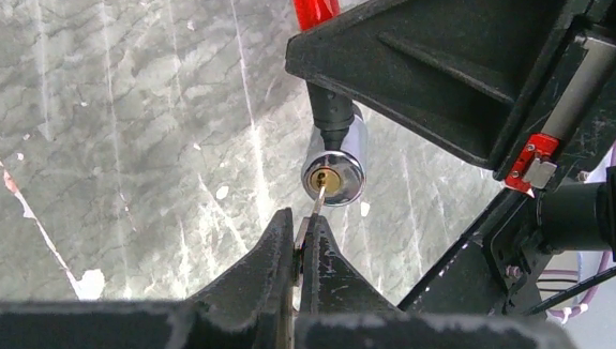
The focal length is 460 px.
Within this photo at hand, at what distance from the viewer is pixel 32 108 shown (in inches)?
8.24

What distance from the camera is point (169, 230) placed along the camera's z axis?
0.239 meters

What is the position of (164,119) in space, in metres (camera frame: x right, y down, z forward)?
(-0.075, -0.029, 0.244)

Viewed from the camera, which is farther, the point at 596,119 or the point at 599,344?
the point at 599,344

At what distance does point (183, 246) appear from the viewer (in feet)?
0.795

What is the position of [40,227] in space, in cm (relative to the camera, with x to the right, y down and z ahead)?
(-11.7, 2.3, 20.6)

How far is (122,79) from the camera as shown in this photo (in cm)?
23.4

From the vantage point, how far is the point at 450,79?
0.148 meters

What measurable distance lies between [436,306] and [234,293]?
0.299 meters

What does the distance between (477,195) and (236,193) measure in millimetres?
233

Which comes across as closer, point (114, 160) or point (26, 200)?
point (26, 200)

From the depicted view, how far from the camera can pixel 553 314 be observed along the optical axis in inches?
17.43

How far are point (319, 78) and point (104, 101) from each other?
0.120 meters

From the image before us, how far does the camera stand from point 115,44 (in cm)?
23.4

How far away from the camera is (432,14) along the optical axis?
0.141 metres

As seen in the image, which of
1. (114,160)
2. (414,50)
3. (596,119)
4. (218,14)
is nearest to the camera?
(596,119)

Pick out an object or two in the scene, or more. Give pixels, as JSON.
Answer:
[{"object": "thin silver key", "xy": [319, 203]}]

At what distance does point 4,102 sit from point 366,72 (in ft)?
0.520
